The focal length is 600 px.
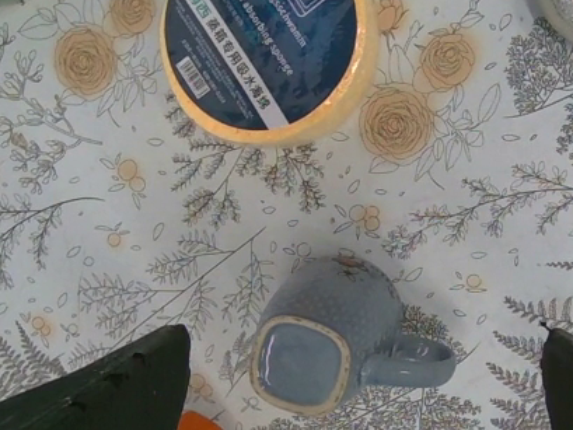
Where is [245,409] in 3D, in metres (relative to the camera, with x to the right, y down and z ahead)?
(-0.023, 0.117, 0.359)

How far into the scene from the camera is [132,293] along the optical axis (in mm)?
375

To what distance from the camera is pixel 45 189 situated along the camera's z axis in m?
0.386

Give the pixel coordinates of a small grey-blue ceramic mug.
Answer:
[327, 335]

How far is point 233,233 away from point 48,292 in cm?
12.9

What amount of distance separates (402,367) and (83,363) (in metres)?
0.219

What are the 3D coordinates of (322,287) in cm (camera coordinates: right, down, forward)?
(1.7, 3.3, 27.4)

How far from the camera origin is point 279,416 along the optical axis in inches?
13.88

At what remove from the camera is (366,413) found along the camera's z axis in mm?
336

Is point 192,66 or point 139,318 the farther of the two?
point 139,318

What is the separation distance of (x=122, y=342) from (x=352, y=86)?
0.695 ft

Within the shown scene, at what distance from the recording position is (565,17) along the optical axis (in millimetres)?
271

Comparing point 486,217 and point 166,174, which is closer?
point 486,217

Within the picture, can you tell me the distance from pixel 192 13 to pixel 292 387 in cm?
18.2

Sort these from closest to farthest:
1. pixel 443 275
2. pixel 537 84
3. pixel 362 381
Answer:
pixel 362 381 → pixel 537 84 → pixel 443 275

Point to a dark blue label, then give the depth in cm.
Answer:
(266, 30), 29.5 cm

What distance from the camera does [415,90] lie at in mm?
312

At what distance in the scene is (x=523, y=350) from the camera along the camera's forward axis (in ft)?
1.001

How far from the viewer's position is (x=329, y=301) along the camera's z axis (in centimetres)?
26.2
